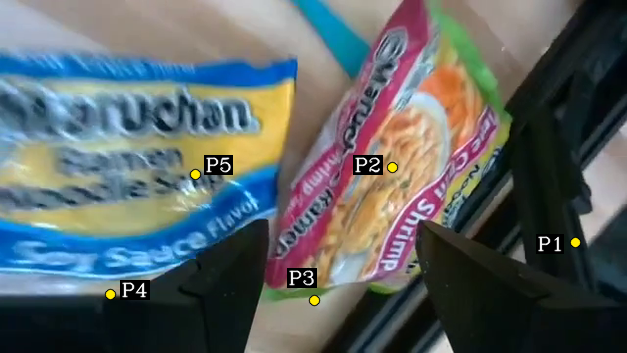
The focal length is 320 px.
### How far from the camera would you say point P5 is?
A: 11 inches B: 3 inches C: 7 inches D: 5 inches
D

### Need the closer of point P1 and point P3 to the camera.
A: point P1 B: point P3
A

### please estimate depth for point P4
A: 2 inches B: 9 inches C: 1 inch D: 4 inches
D

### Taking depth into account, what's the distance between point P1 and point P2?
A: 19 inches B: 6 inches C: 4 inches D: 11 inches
C

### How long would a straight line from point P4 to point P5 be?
2 inches.

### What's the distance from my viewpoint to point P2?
5 inches.

